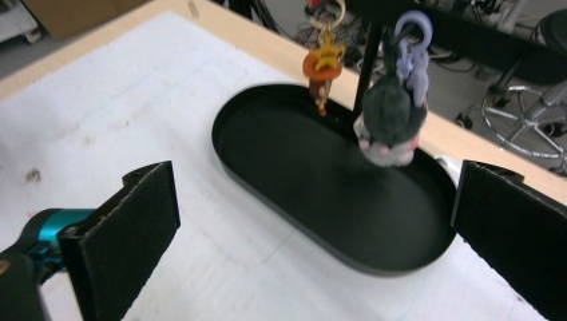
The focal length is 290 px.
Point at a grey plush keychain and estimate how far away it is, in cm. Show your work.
Position in the image: (388, 123)
Edge pixels: (376, 81), (426, 97)
Apparent span = sqrt((426 - 376)^2 + (97 - 81)^2) = 52 px
True span: about 4.0 cm
Depth = focal length * true span / apparent span = 290 * 4.0 / 52 = 22.3 cm
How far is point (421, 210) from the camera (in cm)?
31.0
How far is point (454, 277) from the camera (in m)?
0.28
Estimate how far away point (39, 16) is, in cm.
150.5
